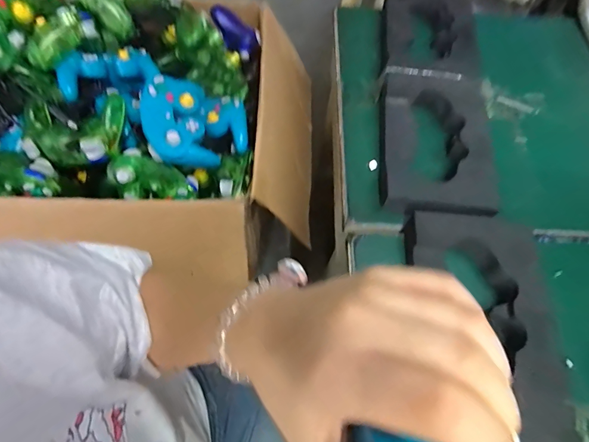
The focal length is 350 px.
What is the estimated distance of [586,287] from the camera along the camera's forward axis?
1.297ft

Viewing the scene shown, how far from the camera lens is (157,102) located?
1.618 ft

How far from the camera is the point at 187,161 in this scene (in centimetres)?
49.9

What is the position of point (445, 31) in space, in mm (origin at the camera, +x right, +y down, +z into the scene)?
(226, -284, 535)

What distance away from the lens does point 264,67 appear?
60.8 cm

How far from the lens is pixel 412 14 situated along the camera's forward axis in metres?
0.550

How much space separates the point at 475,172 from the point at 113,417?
42.6 centimetres

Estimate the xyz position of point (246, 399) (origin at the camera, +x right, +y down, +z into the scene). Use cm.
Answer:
(-6.6, 24.4, 48.1)

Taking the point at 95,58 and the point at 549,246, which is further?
the point at 95,58

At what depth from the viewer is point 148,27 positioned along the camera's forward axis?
0.605 meters

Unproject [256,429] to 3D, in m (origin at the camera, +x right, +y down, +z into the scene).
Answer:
(-0.050, 0.277, 0.467)

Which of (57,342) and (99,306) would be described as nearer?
(57,342)

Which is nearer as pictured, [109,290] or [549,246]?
[109,290]

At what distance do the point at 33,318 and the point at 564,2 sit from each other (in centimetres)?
98.9

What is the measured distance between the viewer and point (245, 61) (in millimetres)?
608

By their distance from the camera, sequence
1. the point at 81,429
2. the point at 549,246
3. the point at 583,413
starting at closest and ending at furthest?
the point at 81,429
the point at 583,413
the point at 549,246

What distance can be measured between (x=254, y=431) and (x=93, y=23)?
1.977 feet

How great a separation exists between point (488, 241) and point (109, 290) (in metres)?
0.354

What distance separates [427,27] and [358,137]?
0.238 meters

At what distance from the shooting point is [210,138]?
0.536 metres

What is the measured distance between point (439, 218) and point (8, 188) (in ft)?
1.828

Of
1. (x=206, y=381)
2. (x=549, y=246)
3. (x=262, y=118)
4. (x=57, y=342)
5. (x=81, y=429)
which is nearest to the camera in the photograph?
(x=57, y=342)

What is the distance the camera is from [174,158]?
0.480 m
